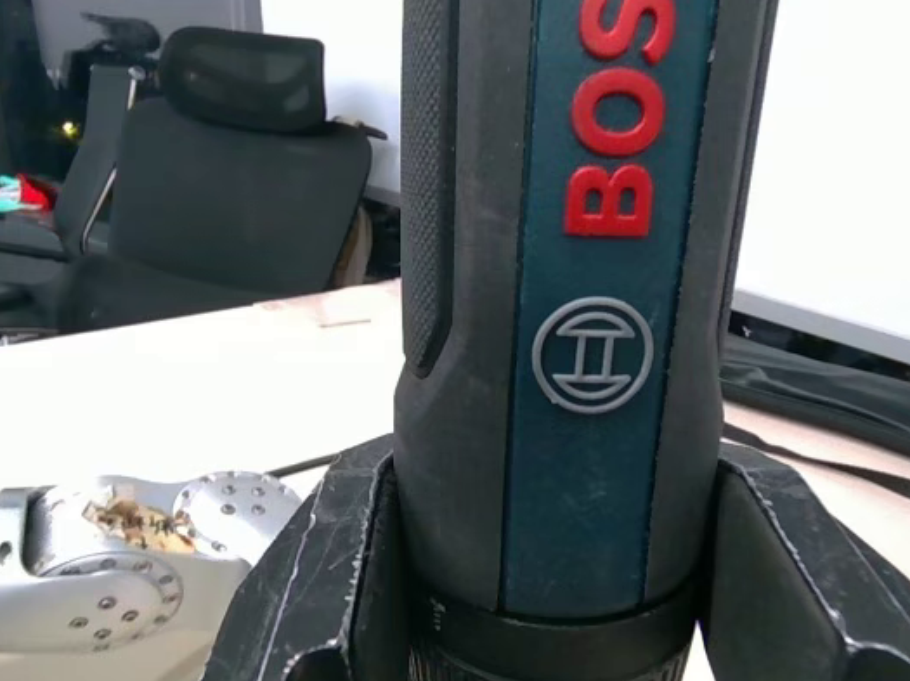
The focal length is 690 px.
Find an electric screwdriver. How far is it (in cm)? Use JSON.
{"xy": [583, 96], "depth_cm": 5.9}
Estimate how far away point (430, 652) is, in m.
0.080
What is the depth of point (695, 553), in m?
0.078
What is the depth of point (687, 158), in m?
0.063
